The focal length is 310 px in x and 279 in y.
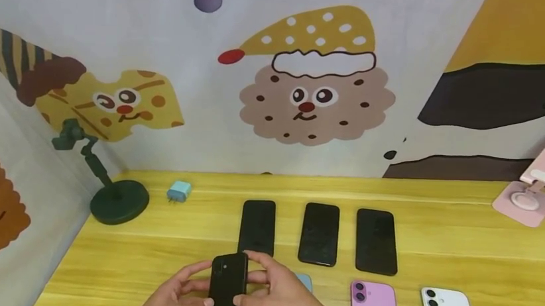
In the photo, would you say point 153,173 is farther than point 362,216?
Yes

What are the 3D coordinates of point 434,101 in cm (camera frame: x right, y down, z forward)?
(27.9, -9.8, 55.9)

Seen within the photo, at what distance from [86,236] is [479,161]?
854 mm

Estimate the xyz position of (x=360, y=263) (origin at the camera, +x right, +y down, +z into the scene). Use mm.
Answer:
(163, 230, 589)

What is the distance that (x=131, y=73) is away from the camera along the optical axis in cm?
51.0

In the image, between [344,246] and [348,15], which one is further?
[344,246]

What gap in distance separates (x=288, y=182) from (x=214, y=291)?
1.092ft

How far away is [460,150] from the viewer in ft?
2.183

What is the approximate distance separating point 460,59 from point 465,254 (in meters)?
0.390

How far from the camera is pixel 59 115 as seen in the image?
573 millimetres

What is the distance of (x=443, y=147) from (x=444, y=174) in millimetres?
116

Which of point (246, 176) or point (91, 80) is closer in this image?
point (91, 80)

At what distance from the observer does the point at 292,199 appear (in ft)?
2.284

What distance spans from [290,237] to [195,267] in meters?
0.206

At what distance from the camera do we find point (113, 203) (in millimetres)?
666

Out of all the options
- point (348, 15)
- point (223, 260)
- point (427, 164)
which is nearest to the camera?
point (348, 15)

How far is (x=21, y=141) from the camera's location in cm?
47.6

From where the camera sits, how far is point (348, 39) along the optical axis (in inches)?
18.07

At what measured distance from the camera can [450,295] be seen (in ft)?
1.771

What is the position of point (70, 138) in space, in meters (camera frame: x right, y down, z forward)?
(-0.346, -0.027, 0.510)

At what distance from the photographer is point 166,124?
0.616 m

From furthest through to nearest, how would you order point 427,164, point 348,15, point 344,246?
point 427,164
point 344,246
point 348,15

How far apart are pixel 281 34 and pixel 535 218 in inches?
25.79
